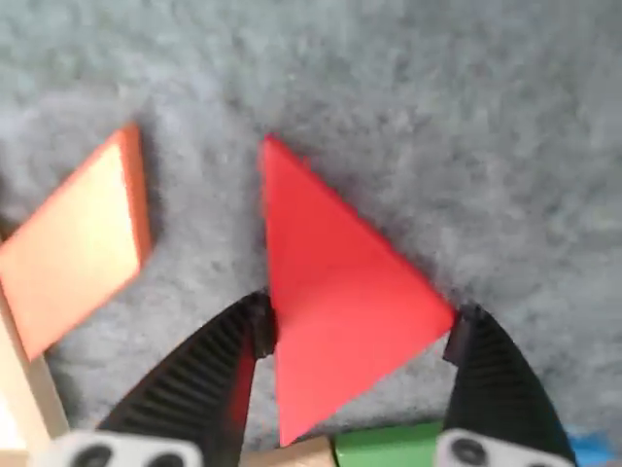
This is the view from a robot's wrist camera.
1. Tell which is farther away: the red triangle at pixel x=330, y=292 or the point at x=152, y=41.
the red triangle at pixel x=330, y=292
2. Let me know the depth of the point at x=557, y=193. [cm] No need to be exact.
10 cm
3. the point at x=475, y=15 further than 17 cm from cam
no
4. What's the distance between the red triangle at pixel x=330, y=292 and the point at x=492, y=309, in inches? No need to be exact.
2 in
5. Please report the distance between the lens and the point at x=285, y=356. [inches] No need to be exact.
5 in
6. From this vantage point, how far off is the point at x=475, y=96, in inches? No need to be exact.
4 in
